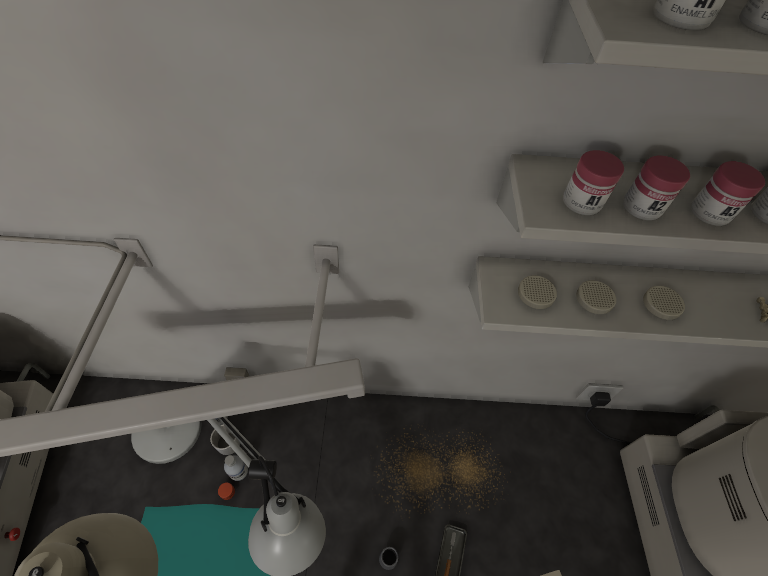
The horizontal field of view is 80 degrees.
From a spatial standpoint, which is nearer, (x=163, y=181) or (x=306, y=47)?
(x=306, y=47)

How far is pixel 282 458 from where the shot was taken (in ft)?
3.605

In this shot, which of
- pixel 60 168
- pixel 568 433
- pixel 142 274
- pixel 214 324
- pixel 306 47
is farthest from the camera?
pixel 568 433

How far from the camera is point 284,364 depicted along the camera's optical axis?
1.095 meters

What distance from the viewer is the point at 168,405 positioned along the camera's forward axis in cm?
60.6

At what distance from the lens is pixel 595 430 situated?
117.4 centimetres

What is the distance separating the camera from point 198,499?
103.8cm

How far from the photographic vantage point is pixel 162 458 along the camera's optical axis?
1070 millimetres

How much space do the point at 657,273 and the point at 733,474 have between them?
38.4 cm

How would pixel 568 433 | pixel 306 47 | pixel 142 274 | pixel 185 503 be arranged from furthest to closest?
pixel 568 433 > pixel 185 503 > pixel 142 274 > pixel 306 47

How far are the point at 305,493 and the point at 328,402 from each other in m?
0.223

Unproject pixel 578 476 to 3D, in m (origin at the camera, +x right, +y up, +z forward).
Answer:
(0.469, -0.454, 1.106)

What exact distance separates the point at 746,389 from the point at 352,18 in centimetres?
120.5

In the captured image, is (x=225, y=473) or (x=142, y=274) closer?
(x=142, y=274)

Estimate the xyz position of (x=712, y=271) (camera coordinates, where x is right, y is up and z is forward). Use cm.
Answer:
(53.0, 2.7, 74.0)

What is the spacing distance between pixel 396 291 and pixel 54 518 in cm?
91.1

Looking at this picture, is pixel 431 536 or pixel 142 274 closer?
pixel 142 274

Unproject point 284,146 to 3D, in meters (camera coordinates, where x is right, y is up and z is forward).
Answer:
(-0.127, 0.181, 0.585)

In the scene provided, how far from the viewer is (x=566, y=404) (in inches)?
47.64

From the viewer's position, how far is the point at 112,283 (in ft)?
2.396

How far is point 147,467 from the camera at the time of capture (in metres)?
1.073

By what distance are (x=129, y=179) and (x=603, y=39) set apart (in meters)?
0.602

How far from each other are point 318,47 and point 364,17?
58mm
